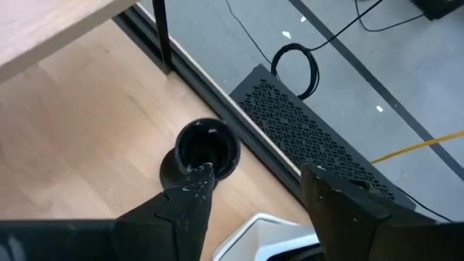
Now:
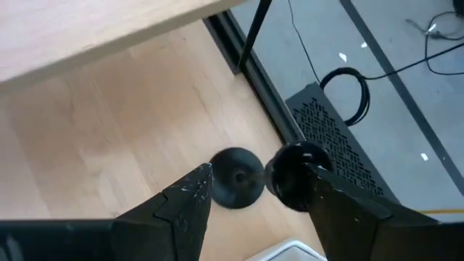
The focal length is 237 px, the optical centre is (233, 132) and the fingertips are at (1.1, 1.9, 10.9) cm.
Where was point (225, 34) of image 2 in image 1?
[140, 31]
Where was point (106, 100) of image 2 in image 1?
[39, 131]
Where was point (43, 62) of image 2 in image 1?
out of view
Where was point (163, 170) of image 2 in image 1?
[118, 184]
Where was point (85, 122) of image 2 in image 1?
[21, 159]
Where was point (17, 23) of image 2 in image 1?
out of view
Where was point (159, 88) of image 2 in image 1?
[93, 105]
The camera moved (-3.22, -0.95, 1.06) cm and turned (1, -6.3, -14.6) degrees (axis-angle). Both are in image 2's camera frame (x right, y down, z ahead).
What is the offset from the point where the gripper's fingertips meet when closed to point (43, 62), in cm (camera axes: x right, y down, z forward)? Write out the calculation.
Same point in image 1: out of view, so can't triangulate
Depth: about 12.0 cm
Right of the camera = (x - centre x) * depth / focal length = (43 - 233) * 12.0 / 237 = -9.6 cm
Down from the camera = (y - centre y) * depth / focal length = (62 - 132) * 12.0 / 237 = -3.5 cm
From the fingertips = (right, down, depth) - fingertips = (-9.6, -3.5, 12.0) - (1.1, 1.9, 10.9) = (-10.7, -5.4, 1.1) cm
If I closed now, would that point be between the fingertips? no
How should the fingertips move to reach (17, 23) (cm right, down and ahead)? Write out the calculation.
Same point in image 1: out of view, so can't triangulate
Depth: about 12.2 cm
Right of the camera: about -11.3 cm
Down from the camera: about -5.7 cm
From the fingertips = (right, down, depth) - fingertips = (-11.3, -5.7, 12.2) - (1.1, 1.9, 10.9) = (-12.4, -7.6, 1.3) cm
If I closed now, would that point be between the fingertips? no
